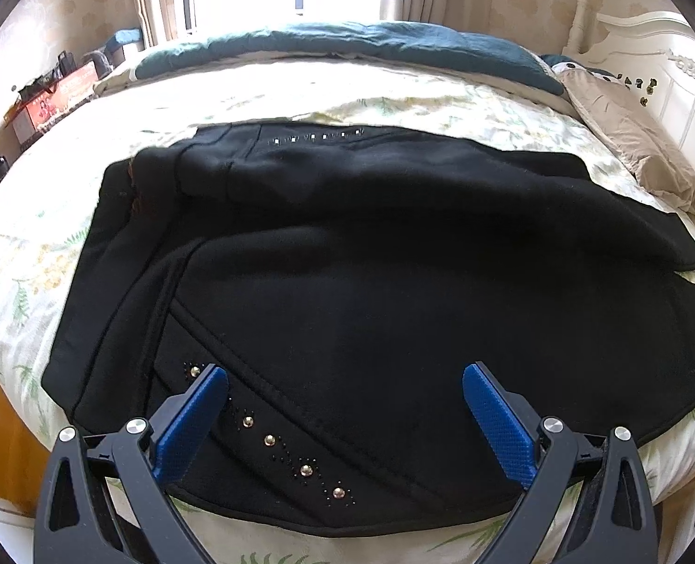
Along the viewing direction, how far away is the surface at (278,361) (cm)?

approximately 11.8 cm

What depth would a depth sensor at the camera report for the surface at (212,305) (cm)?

approximately 13.3 cm

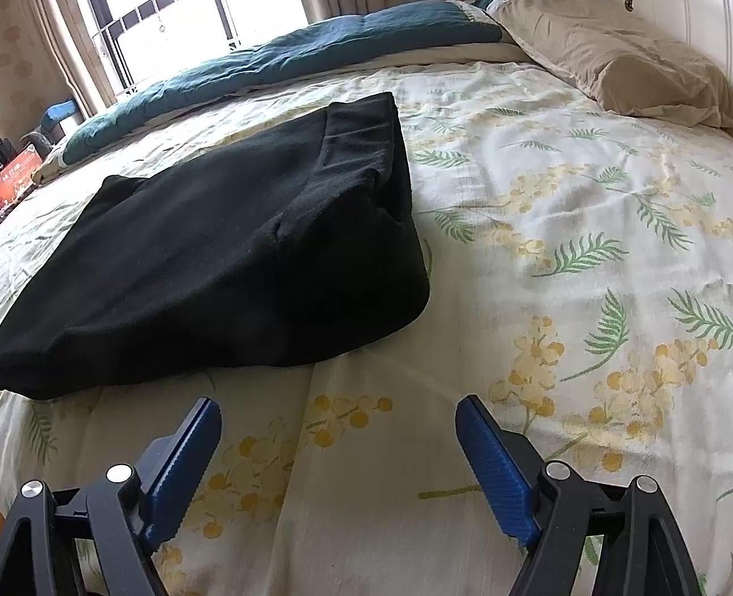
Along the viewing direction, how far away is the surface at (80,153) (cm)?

approximately 75.5 cm

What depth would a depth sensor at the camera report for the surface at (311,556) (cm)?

approximately 9.6 cm

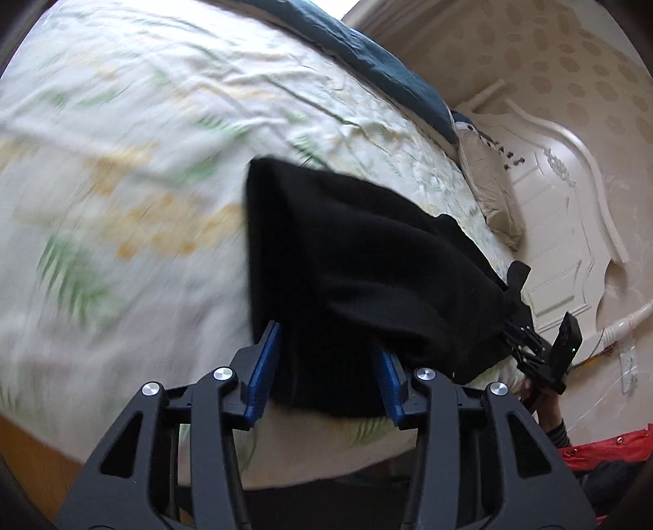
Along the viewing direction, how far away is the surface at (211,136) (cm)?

approximately 14.4 cm

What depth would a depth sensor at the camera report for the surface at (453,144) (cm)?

approximately 83.5 cm

